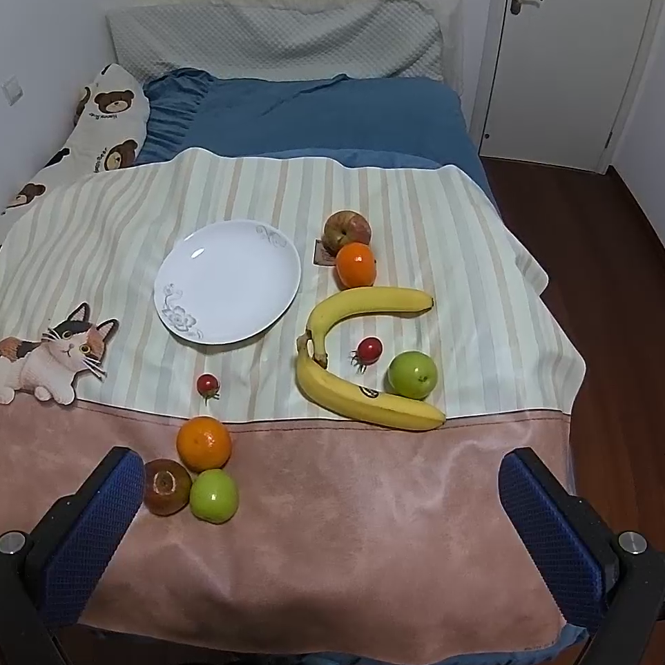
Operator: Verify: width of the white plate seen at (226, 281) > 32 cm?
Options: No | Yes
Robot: No
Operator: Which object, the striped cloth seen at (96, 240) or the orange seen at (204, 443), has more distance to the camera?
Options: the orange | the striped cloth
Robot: the striped cloth
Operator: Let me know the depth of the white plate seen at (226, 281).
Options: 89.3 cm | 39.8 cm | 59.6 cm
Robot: 59.6 cm
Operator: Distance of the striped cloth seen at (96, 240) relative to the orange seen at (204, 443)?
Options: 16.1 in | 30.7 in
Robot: 16.1 in
